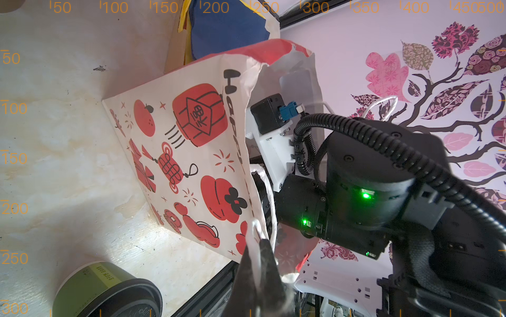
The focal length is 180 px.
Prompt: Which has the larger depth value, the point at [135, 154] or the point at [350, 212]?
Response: the point at [135, 154]

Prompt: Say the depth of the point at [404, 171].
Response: 4.3 inches

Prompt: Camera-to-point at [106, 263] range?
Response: 9.5 inches

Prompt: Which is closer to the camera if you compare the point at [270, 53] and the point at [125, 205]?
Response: the point at [270, 53]

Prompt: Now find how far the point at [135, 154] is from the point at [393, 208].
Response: 11.3 inches

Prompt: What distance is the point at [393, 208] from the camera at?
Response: 4.8 inches

